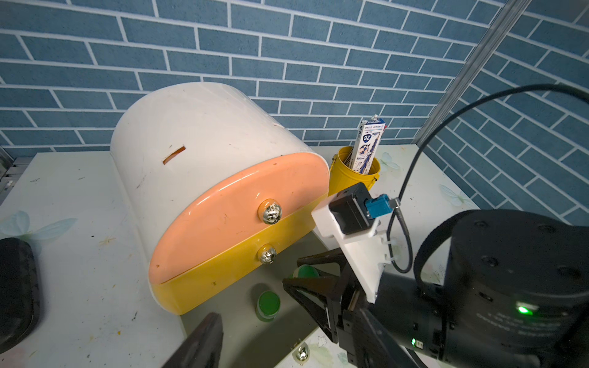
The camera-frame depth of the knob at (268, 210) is 0.195 meters.
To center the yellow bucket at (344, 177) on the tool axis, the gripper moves 0.125 meters right and 0.080 meters down.
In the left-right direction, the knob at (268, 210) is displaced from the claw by 0.018 meters left.
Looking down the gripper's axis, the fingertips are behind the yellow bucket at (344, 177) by 0.358 meters.
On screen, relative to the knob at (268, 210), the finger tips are lower.
